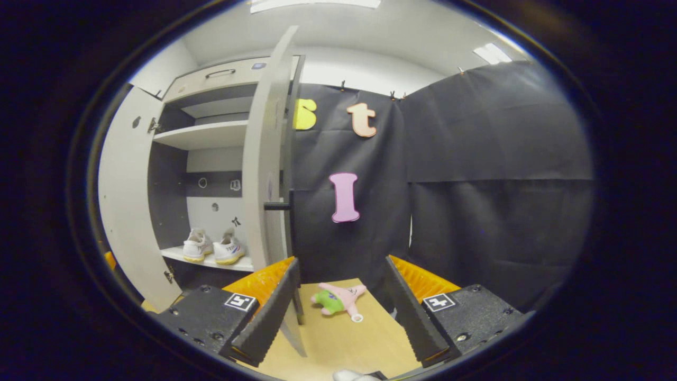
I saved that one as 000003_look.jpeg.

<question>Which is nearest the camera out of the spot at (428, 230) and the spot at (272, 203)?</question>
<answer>the spot at (272, 203)</answer>
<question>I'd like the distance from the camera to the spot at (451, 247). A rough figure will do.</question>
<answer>approximately 71 centimeters</answer>
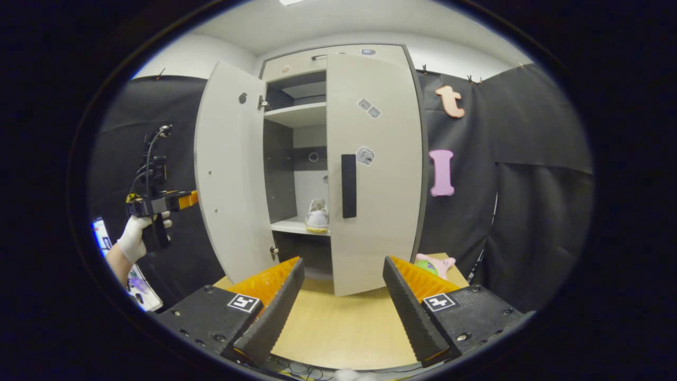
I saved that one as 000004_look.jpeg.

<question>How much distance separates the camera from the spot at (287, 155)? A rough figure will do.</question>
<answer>approximately 75 centimeters</answer>
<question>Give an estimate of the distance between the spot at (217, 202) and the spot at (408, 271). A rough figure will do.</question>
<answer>approximately 43 centimeters</answer>
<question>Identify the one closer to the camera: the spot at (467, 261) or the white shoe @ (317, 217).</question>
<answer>the white shoe @ (317, 217)</answer>
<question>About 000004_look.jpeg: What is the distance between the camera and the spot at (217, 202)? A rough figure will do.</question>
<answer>approximately 34 centimeters</answer>
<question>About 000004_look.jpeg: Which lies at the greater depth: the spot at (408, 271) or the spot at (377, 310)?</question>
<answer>the spot at (377, 310)</answer>
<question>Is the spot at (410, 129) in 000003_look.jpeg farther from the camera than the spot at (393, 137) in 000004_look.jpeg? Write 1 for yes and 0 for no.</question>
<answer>1</answer>
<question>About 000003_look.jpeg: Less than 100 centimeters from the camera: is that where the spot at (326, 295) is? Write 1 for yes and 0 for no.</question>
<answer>1</answer>
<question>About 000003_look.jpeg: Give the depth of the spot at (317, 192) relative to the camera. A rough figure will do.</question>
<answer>approximately 93 centimeters</answer>
